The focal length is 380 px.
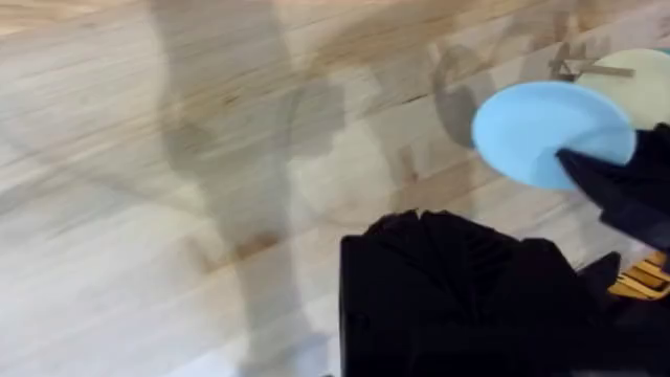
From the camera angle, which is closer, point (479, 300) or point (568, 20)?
point (479, 300)

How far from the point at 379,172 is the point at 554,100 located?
16.8 cm

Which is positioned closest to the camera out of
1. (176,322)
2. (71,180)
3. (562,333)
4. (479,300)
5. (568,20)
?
(562,333)

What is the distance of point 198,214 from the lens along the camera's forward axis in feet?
1.10

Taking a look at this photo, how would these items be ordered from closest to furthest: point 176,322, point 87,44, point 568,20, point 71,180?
point 87,44
point 71,180
point 176,322
point 568,20

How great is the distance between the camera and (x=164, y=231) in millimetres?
331

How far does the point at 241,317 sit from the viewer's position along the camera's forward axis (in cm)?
39.8

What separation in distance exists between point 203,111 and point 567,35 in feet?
1.29

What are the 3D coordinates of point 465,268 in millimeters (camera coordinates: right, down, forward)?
(54, 31, 156)

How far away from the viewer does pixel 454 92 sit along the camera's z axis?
38.9 centimetres

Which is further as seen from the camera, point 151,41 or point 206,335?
point 206,335

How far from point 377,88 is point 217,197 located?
0.18m

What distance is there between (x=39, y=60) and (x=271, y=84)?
15.7 cm

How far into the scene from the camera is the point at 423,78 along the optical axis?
1.208 ft

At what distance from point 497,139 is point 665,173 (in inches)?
4.41

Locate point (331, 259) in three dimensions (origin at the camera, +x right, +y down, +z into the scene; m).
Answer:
(-0.001, 0.072, 0.412)

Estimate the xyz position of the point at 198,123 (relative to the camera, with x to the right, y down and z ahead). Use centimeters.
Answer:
(-10.7, -5.6, 30.6)

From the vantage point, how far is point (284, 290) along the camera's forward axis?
40.5 centimetres

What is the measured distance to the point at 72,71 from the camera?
0.26m

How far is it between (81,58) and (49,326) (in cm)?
22.7

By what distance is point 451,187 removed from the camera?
439mm

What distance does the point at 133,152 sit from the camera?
296 millimetres
